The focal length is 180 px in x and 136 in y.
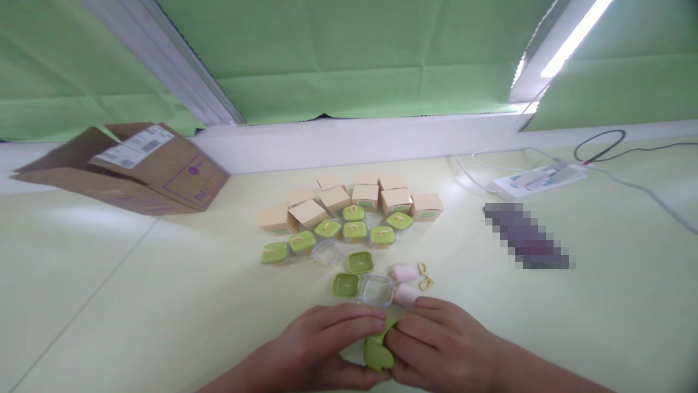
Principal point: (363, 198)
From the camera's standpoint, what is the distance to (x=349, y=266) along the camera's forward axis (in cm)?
31.5

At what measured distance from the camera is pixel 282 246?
308 mm

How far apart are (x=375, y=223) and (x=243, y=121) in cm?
50.2

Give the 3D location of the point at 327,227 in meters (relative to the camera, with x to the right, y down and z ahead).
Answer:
(-0.067, 0.071, 0.331)

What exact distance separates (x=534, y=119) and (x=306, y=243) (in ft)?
2.19

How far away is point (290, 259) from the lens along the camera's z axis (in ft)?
1.07

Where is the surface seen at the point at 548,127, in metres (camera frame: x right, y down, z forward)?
(0.493, -0.252, 0.475)

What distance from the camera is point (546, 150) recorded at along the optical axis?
50.7cm

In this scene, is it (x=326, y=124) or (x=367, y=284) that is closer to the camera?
(x=367, y=284)

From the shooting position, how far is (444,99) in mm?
460

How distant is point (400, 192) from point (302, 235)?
0.710ft

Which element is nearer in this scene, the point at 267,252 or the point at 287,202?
the point at 267,252

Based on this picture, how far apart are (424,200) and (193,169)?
530 mm

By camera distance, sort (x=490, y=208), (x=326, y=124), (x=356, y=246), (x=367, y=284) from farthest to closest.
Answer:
(x=326, y=124) > (x=490, y=208) > (x=356, y=246) > (x=367, y=284)

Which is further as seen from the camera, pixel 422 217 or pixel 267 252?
pixel 422 217

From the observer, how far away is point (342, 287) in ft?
0.96

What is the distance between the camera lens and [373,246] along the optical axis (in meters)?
0.34

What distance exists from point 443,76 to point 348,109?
0.876 ft

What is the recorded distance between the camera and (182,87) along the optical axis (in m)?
0.37

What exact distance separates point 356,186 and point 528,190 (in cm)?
38.6

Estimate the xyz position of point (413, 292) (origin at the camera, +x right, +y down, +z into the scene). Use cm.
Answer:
(7.3, 18.3, 26.2)

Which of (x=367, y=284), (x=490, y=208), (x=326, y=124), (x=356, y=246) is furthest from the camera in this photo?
(x=326, y=124)

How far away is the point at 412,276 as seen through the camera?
0.902 feet
